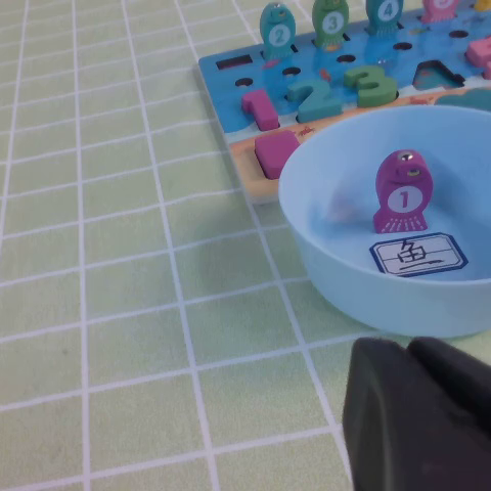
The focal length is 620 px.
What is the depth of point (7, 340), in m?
0.30
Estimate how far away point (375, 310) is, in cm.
25.0
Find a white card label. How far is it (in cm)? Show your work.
Position in the image: (416, 256)
Endpoints: (375, 263), (459, 249)
Size in the image = √((459 - 375)² + (263 - 249)²) = 85 px
Real size ≈ 3.8 cm
Distance from the camera = focal length × real size / size in the image = 620 × 3.8 / 85 = 27.7 cm
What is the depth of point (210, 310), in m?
0.29
